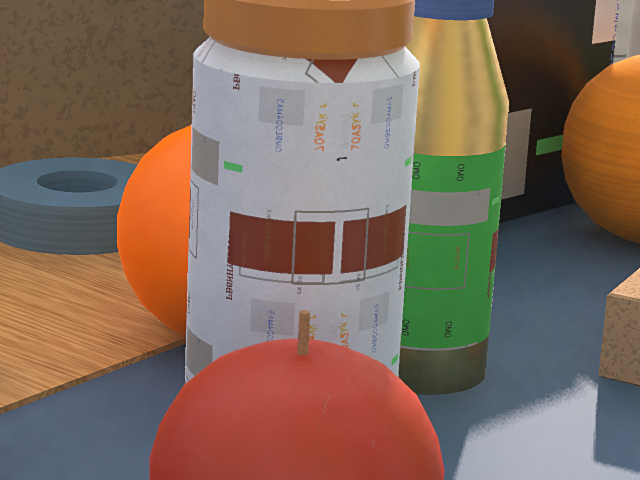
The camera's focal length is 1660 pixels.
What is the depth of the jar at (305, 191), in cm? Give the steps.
True size ≈ 5.9 cm
Edge pixels: (190, 188), (410, 194)
Size in the image = √((410 − 190)² + (194 − 188)²) = 220 px
Distance = focal length × true size ÷ size in the image = 1660 × 5.9 ÷ 220 = 44.5 cm
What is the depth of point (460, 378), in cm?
52.7
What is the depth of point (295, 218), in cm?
42.6
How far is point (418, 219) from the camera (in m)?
0.508
